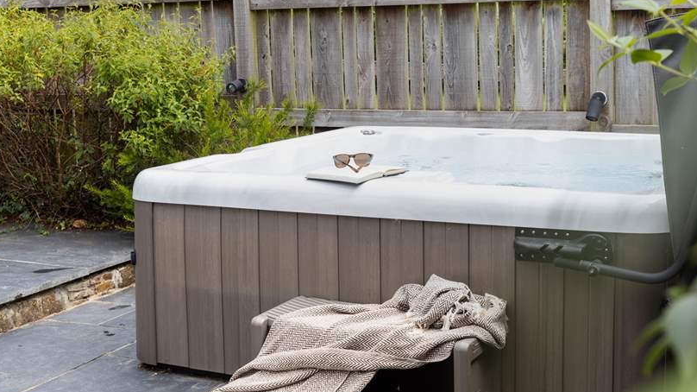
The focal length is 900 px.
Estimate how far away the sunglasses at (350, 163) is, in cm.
276.0
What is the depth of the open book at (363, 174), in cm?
265.6
